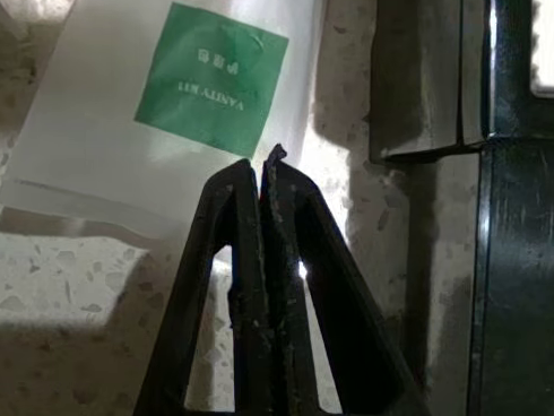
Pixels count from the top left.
(1) How much distance separates the camera from the green label @ (208,78) (centimeters)?
Solution: roughly 16.5 centimeters
(2) What's the minimum gripper opening that fits around the green label @ (208,78) (centimeters)?
Solution: roughly 2.9 centimeters
